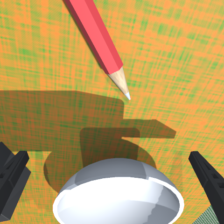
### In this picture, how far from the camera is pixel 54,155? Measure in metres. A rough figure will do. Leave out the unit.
0.13

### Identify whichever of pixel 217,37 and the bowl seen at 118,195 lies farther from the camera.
bowl seen at 118,195

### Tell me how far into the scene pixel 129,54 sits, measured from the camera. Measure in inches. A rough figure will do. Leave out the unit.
4

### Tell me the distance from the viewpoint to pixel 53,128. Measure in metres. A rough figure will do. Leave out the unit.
0.12

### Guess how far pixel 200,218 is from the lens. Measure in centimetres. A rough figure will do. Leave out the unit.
159

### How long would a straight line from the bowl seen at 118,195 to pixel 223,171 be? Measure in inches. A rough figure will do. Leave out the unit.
4

